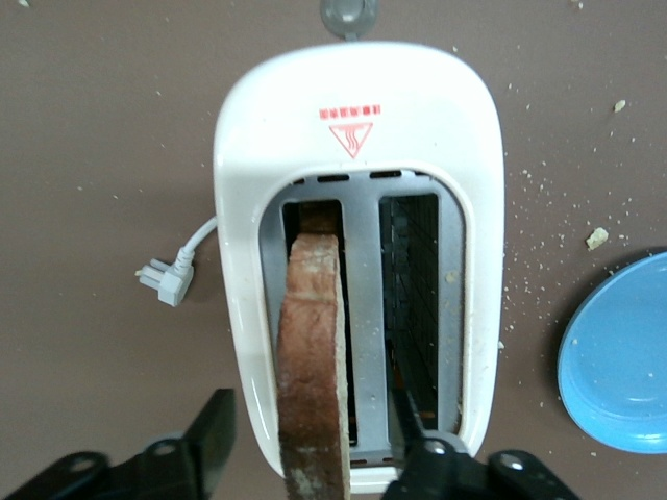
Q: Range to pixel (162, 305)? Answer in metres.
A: 0.356 m
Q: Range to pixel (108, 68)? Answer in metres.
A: 0.301 m
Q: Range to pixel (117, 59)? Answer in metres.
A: 0.299 m
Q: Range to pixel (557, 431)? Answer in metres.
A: 0.394 m
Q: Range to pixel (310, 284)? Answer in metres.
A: 0.140 m
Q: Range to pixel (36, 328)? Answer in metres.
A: 0.363 m
